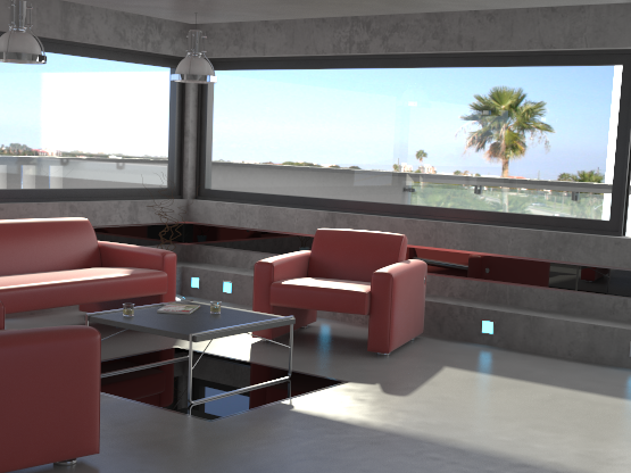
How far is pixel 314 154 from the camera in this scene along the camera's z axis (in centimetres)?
1010

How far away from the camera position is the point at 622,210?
823 centimetres

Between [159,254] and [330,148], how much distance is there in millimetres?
2388

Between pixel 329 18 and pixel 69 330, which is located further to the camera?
pixel 329 18

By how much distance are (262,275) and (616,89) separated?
326 centimetres

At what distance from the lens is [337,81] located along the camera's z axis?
32.5 feet

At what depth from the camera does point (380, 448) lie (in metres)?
5.34

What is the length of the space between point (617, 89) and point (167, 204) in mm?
4731

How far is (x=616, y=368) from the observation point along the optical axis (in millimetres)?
7684

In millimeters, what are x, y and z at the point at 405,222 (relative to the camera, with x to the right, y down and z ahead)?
(826, -129, 9299)

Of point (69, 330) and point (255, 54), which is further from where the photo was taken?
point (255, 54)

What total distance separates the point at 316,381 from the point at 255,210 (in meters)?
3.77

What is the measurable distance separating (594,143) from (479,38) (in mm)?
1350

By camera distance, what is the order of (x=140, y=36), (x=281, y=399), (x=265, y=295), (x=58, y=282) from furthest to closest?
1. (x=140, y=36)
2. (x=265, y=295)
3. (x=58, y=282)
4. (x=281, y=399)

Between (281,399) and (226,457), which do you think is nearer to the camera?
(226,457)

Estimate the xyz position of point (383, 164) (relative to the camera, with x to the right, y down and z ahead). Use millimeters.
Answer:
(648, -683, 9634)

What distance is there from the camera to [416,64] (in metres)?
9.32

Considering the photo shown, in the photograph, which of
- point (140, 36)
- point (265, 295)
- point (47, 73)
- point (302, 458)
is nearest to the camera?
point (302, 458)

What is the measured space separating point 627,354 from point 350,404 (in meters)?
2.65

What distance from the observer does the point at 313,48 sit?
32.2 ft

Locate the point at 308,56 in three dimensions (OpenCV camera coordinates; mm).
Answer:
(-68, -1763, 10002)

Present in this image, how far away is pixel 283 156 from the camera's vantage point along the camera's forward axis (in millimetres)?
10330

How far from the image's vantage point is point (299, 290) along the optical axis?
7820mm
